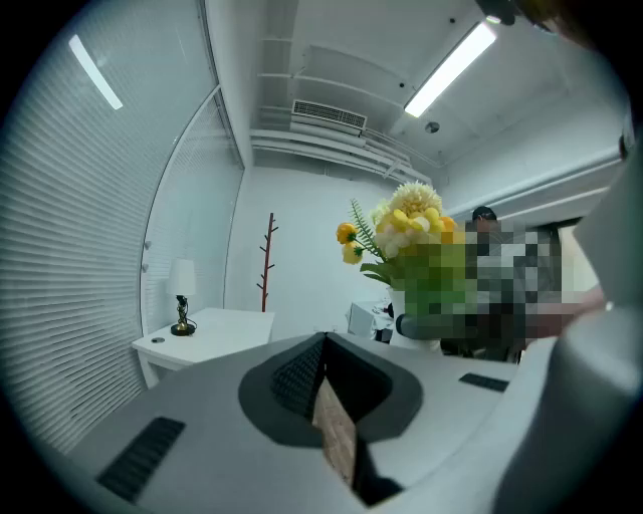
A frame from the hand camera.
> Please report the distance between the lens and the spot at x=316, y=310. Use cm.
200.4 cm
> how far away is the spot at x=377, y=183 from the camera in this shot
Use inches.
97.9 in
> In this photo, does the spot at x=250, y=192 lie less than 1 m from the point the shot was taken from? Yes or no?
no
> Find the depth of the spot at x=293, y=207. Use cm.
208.3 cm
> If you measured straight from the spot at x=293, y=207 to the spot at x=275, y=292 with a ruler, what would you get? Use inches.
47.6 in
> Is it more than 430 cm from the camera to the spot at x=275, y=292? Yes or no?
no
